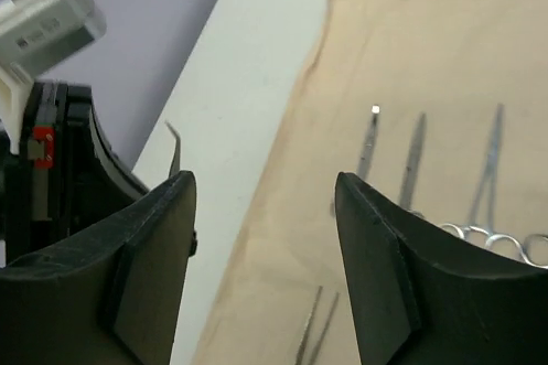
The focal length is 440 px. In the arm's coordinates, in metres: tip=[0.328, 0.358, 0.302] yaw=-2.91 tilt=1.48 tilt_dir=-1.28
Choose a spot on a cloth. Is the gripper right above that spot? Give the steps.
Cloth: pixel (448, 55)
Spot straight below the gripper: (462, 311)
Error right in the image ≈ 0.047 m (measured parallel to the ground, though from here the point appears left of the landing spot)
Error up in the image ≈ 0.258 m
Image right, in the arm's axes = (cos(yaw), sin(yaw)) = (cos(-2.91), sin(-2.91)) = (-0.973, -0.230)
Image up, in the arm's axes = (-sin(yaw), cos(yaw)) = (0.230, -0.973)
Move = error right × image right + error up × image up = 0.047 × (-0.973, -0.230) + 0.258 × (0.230, -0.973) = (0.014, -0.262) m
Goal = tip + move = (0.328, 0.358) + (0.014, -0.262) = (0.342, 0.096) m
Length of the move = √(0.014² + (-0.262)²) = 0.262 m
Lined up (within 0.02 m)? 0.262 ≥ 0.02, so no
